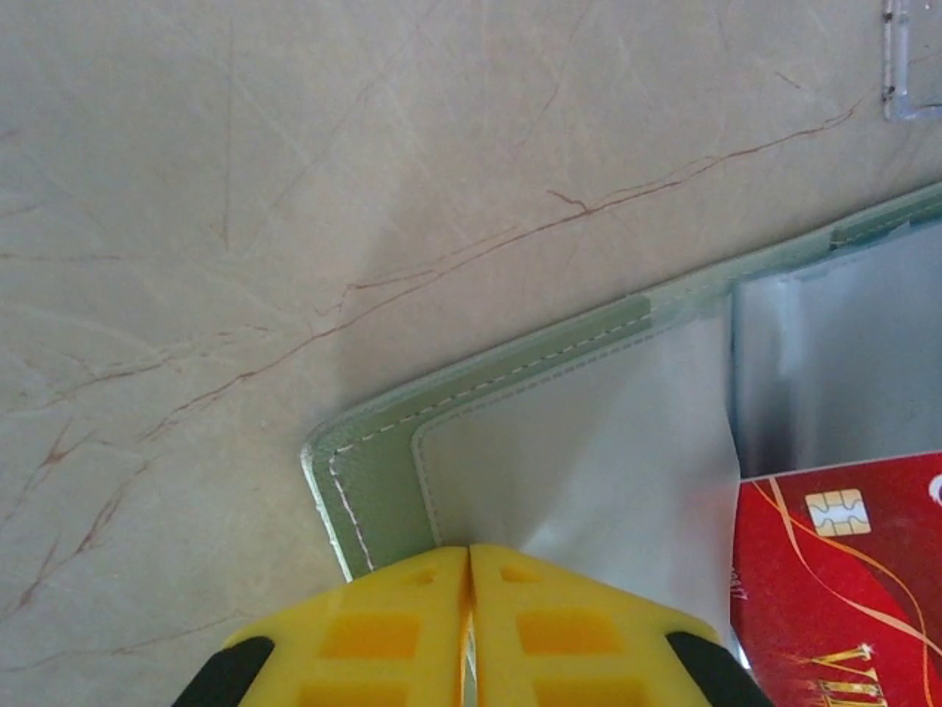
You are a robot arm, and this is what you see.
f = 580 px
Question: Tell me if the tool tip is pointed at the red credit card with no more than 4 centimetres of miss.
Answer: nope

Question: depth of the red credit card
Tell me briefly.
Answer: About 10.4 centimetres.

